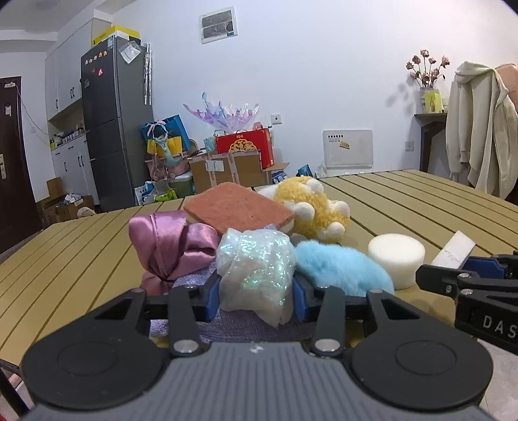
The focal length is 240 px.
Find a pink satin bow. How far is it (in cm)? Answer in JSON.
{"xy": [165, 243], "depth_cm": 17.1}
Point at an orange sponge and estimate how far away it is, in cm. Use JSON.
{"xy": [236, 207], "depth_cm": 24.1}
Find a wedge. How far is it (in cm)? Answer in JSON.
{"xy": [453, 251], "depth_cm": 13.1}
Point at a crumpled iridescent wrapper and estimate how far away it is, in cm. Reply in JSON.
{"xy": [256, 269], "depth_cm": 12.7}
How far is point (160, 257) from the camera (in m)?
0.173
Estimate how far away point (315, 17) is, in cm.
155.0
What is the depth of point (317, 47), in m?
1.662
